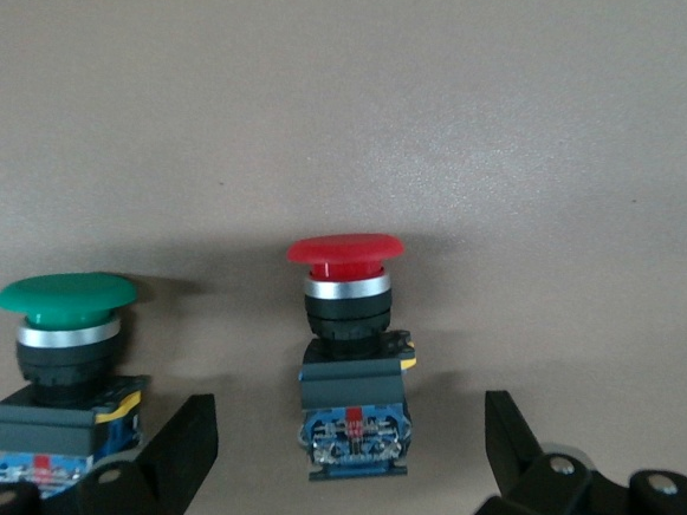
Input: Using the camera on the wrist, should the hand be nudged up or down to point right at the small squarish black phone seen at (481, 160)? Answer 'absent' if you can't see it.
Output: absent
Input: Where in the image do you see a green button, and how far from the camera (in centimeters)? Answer 'absent' if you can't see it.
Output: (70, 345), 14.8 centimetres
Input: Where in the image do you see a red button, and how far from the camera (in centimeters)? Answer 'absent' if you can't see it.
Output: (347, 339), 15.6 centimetres
